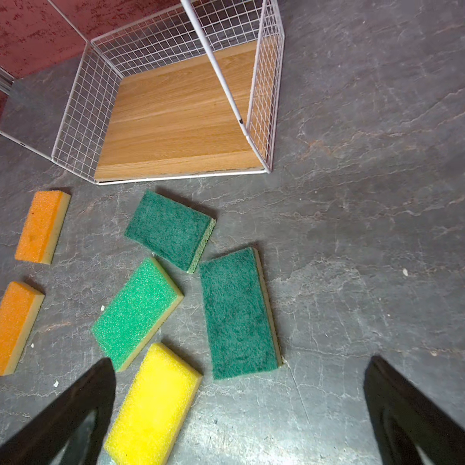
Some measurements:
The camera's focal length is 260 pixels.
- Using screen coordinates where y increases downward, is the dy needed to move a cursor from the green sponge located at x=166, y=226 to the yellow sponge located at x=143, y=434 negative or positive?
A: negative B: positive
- B: positive
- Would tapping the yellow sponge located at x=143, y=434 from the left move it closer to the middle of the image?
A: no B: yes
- B: yes
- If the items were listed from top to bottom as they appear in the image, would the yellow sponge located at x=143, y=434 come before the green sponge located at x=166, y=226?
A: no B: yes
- A: no
